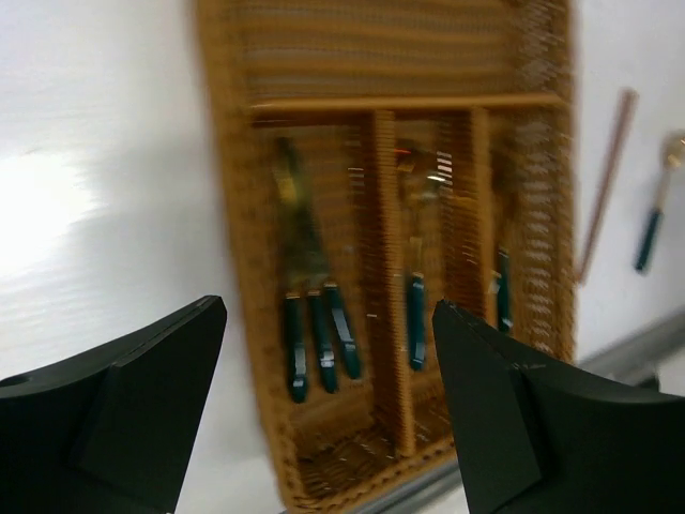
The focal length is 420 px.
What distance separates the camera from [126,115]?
0.248 meters

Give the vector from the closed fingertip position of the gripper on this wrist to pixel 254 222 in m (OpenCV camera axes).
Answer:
(-0.044, -0.038, 0.087)

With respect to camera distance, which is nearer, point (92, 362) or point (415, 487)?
point (92, 362)

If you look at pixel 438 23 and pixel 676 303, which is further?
pixel 676 303

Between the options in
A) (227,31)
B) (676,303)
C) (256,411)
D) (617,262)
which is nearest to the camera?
(227,31)

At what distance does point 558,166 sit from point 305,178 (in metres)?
0.221

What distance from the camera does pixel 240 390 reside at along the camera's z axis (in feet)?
1.002

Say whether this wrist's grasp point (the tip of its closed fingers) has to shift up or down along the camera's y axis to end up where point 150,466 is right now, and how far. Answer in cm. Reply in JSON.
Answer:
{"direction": "down", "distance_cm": 3.1}

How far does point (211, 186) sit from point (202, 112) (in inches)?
1.84

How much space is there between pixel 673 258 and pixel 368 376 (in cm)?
50.9

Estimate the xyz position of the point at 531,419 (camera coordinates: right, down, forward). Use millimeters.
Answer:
(33, 28, 73)

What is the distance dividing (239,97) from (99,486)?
193 millimetres

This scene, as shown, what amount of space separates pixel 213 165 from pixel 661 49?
552 millimetres

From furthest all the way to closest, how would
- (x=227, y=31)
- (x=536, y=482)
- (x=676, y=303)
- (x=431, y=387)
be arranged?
(x=676, y=303)
(x=431, y=387)
(x=227, y=31)
(x=536, y=482)

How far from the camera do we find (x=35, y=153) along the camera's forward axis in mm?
230

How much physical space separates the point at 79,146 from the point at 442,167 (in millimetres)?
260

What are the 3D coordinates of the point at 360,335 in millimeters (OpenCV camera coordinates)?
(14, 60, 340)

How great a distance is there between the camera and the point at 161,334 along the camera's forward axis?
10.5 cm

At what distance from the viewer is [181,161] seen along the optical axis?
0.873ft

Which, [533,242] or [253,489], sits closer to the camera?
[253,489]

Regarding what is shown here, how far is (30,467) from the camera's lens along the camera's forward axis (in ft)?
0.201

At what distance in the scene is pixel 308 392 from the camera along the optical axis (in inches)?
12.52

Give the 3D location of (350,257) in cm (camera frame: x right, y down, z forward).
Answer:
(0.6, -0.3, 32.7)

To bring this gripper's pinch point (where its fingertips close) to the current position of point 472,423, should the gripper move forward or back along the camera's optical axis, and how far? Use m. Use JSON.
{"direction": "back", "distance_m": 0.043}

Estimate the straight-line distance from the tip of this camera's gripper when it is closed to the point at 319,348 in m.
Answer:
0.174

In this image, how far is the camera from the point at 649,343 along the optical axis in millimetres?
586

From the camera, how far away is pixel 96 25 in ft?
0.771
